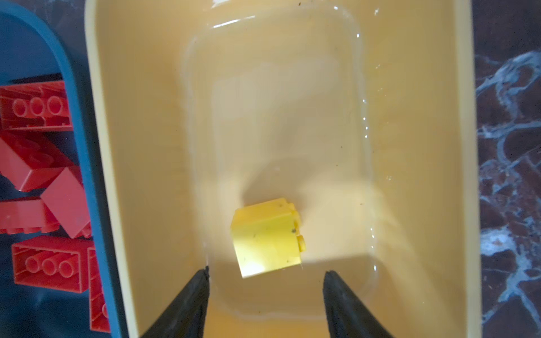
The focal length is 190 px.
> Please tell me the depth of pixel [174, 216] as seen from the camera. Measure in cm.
~13.3 cm
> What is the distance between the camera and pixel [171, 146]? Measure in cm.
~13.9 cm
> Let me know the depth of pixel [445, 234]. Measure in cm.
~8.4 cm
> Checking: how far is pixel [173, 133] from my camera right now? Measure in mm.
~141 mm
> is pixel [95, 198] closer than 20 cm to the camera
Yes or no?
Yes
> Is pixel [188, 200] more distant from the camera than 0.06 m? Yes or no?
Yes
